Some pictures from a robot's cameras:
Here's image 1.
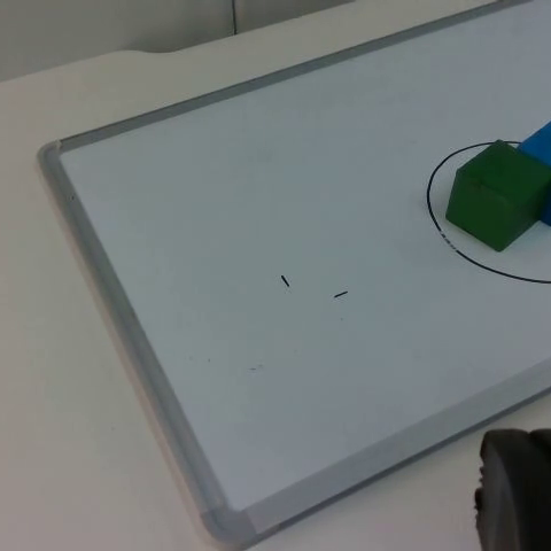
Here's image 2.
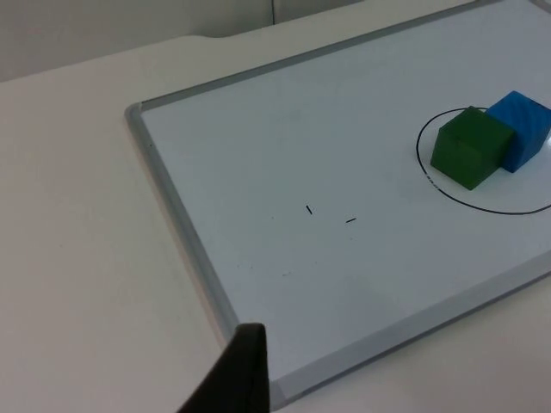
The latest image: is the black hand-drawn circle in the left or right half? right
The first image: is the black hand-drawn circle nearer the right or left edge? right
